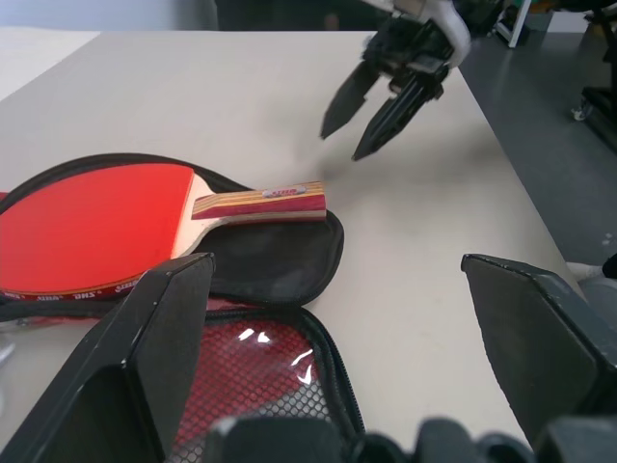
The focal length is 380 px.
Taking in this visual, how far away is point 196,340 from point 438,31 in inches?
10.56

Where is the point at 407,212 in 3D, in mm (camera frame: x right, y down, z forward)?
(84, -19, 320)

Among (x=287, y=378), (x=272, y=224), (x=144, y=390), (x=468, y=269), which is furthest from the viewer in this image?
(x=272, y=224)

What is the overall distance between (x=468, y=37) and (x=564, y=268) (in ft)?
0.590

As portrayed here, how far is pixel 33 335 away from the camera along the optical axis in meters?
0.240

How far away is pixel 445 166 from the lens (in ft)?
1.190

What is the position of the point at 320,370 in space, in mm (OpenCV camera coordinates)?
(7, 78, 217)

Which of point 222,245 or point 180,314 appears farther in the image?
point 222,245

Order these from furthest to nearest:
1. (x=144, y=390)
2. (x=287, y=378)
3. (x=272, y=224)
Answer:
1. (x=272, y=224)
2. (x=287, y=378)
3. (x=144, y=390)

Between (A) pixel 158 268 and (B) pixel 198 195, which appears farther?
(B) pixel 198 195

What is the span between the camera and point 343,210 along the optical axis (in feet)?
1.066

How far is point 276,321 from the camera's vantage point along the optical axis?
238mm

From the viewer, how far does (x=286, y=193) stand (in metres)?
0.298

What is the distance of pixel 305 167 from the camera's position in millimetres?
368

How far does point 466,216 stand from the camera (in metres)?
0.316

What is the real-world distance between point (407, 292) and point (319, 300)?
0.201 ft

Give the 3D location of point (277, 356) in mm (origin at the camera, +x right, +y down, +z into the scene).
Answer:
(-18, 72, 224)

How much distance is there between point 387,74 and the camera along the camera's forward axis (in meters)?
0.300

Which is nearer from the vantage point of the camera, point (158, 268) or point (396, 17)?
point (158, 268)

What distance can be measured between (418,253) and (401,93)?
0.396ft

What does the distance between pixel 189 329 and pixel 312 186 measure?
0.229m

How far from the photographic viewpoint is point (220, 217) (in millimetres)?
285

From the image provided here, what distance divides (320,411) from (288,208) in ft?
0.476
